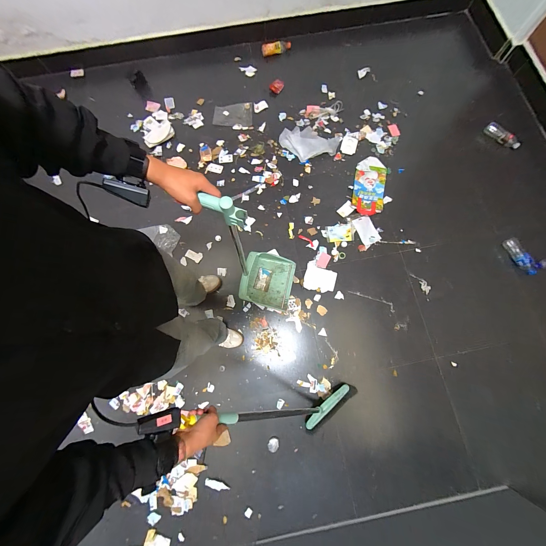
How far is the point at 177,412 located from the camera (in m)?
0.432

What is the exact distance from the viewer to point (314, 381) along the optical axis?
1209mm

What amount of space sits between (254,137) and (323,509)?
2047 millimetres

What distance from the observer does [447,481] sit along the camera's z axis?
3.630 feet

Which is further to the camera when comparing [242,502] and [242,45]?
[242,45]

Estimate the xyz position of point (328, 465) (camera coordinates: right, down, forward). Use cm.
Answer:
(25.7, 88.5, 108.4)

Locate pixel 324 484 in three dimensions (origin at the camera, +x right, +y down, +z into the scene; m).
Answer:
(0.237, 0.961, 1.075)

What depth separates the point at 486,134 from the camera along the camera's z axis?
5.029 ft

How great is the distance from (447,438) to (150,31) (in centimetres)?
309.6

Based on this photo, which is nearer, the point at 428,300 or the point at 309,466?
the point at 309,466

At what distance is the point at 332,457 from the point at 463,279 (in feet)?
3.789

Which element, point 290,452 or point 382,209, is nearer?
point 290,452

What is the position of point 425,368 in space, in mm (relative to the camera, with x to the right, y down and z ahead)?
(801, 503, 1238)

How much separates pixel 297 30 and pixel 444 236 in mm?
1757

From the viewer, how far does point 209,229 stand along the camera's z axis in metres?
1.400

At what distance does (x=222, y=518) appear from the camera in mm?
1076

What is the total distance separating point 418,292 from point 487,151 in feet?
3.688

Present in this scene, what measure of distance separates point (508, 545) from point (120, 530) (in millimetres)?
1618

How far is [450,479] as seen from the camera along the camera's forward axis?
110.8 cm

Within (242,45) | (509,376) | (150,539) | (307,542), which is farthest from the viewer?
(242,45)

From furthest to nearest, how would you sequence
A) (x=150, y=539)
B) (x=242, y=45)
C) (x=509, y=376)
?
1. (x=242, y=45)
2. (x=509, y=376)
3. (x=150, y=539)

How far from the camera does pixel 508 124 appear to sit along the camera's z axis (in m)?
1.504

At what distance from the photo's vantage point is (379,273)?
133.6 cm
